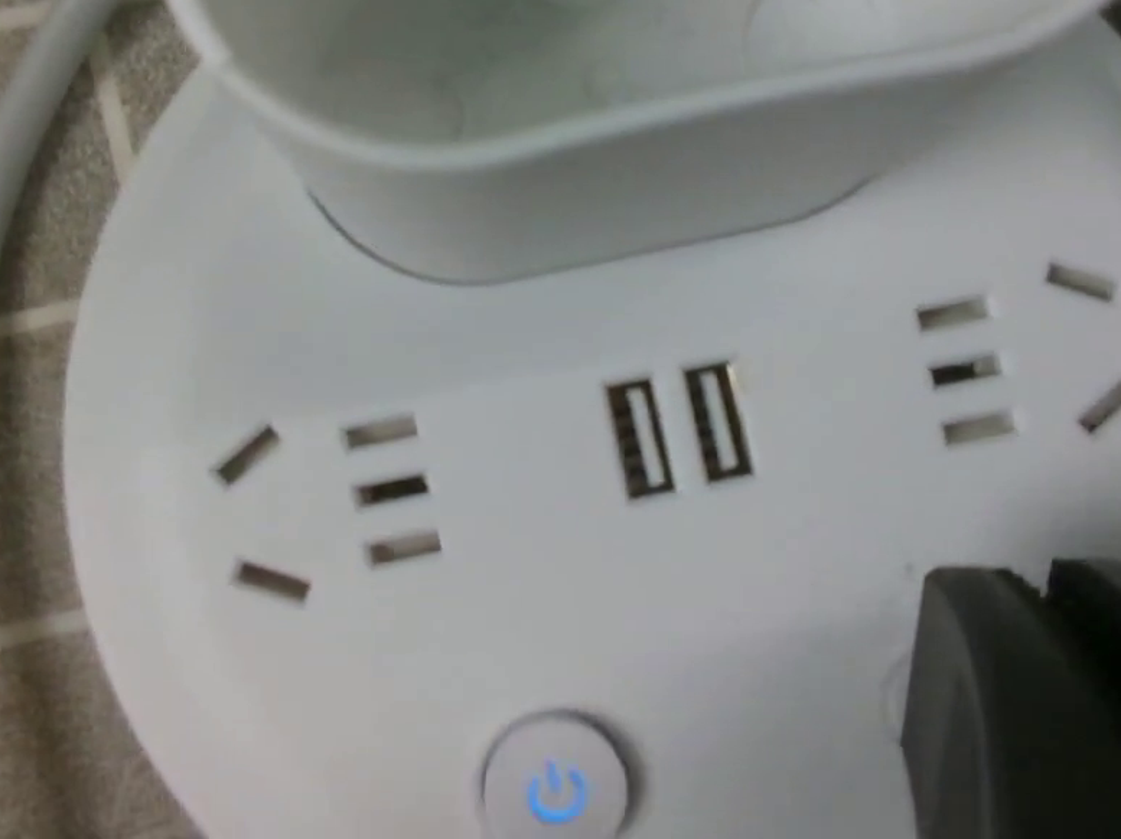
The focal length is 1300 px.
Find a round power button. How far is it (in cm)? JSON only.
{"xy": [554, 779], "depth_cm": 14.0}
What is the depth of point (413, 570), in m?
0.146
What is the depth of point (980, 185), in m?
0.153
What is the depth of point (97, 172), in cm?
18.4
